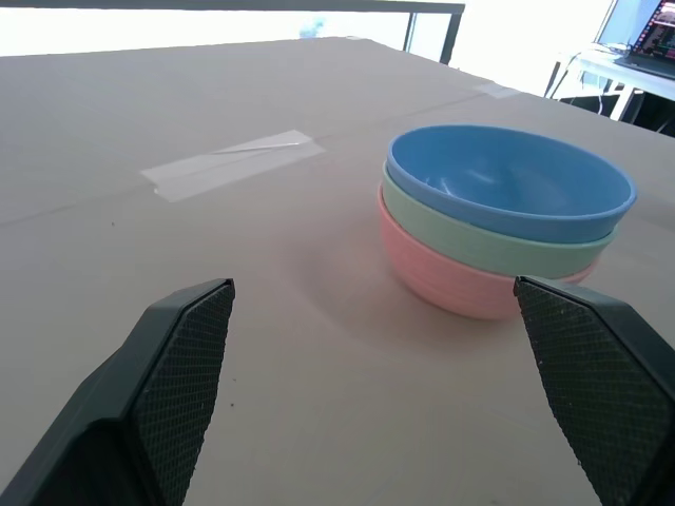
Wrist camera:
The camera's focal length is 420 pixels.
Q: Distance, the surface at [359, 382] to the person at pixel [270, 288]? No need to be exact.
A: Person not found
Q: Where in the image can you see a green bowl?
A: [479, 245]
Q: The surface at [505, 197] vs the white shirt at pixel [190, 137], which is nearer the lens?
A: Not in view
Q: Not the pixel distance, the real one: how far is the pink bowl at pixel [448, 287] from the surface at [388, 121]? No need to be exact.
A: 354 millimetres
